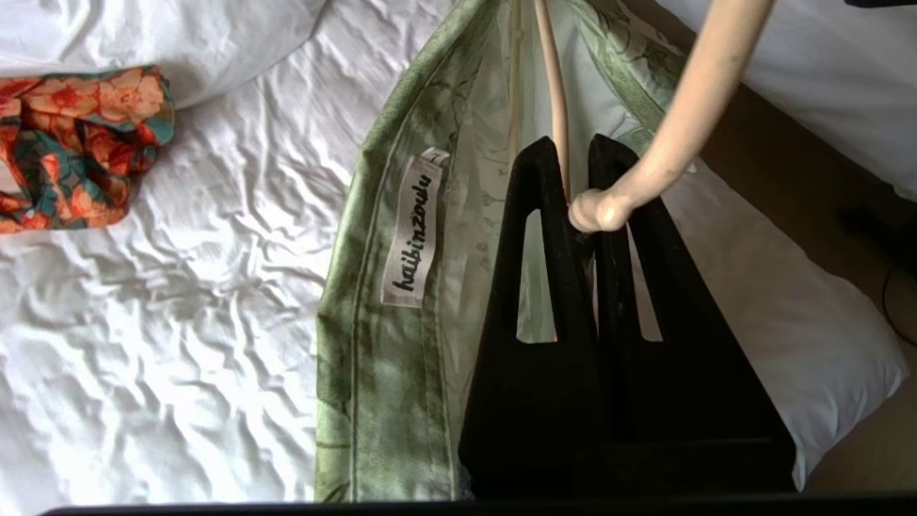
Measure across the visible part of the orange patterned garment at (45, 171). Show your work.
Physical size: about 22.1 cm
Edge pixels: (40, 77), (49, 228)
Size in pixels = sqrt((49 - 40)^2 + (228 - 77)^2) = 151 px
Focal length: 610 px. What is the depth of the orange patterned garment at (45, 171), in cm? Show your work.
Depth = focal length * physical size / size in pixels = 610 * 22.1 / 151 = 89.3 cm
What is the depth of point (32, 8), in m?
0.847
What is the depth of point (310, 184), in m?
0.944
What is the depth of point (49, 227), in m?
0.887
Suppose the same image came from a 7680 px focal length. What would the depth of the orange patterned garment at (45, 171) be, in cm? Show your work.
Depth = focal length * physical size / size in pixels = 7680 * 22.1 / 151 = 1124.0 cm
